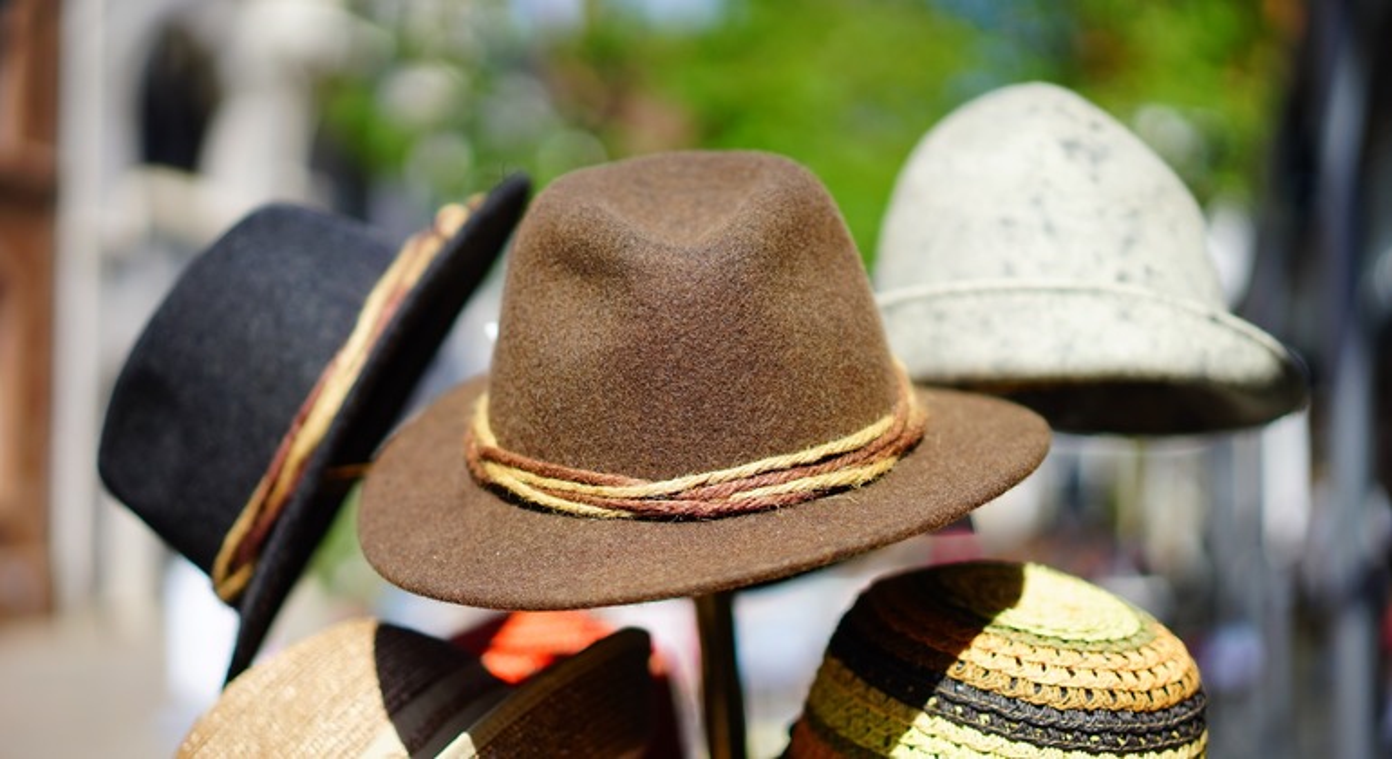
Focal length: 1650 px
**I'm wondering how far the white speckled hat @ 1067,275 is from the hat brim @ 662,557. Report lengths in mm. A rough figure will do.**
276

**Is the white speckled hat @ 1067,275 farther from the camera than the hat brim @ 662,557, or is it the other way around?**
white speckled hat

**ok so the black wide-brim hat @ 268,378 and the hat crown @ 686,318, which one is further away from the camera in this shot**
black wide-brim hat

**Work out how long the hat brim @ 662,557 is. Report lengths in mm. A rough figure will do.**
263

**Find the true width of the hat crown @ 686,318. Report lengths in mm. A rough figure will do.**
148

